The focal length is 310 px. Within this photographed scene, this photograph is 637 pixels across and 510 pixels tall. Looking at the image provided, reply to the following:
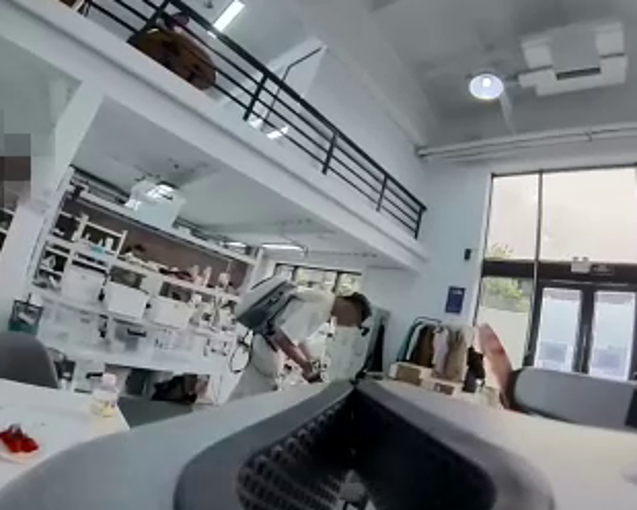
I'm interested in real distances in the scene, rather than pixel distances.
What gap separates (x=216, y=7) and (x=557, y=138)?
20.012 ft

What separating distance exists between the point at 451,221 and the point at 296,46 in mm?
4115

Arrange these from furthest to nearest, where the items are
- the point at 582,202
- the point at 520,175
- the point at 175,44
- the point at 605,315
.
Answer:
the point at 520,175 > the point at 582,202 > the point at 605,315 > the point at 175,44

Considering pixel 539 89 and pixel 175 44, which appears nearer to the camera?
pixel 175 44

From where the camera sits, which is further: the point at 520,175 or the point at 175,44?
the point at 520,175

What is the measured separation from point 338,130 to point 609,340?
4939 millimetres

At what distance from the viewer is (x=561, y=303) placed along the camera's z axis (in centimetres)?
387.3

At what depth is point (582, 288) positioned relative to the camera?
370.5cm

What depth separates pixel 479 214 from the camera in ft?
16.152

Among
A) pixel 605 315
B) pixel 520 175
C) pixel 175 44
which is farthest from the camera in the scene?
pixel 520 175

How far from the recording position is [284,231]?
563.5cm

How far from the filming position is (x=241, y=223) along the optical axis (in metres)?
5.928

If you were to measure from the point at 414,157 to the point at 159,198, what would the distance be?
179.57 inches

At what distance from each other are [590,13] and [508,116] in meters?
2.039

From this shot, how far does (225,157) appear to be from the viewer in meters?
2.887

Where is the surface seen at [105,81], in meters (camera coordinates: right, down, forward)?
(-1.767, -1.364, 2.090)

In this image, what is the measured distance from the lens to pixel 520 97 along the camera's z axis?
4.403 m

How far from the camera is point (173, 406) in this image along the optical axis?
2771 millimetres

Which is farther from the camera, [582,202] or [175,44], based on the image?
[582,202]

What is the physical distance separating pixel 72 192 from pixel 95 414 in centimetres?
208.8

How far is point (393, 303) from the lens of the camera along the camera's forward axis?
18.297ft

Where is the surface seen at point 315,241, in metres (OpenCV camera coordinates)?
(-0.060, -0.242, 5.641)

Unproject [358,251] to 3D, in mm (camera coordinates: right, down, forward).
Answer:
(700, -51, 5423)
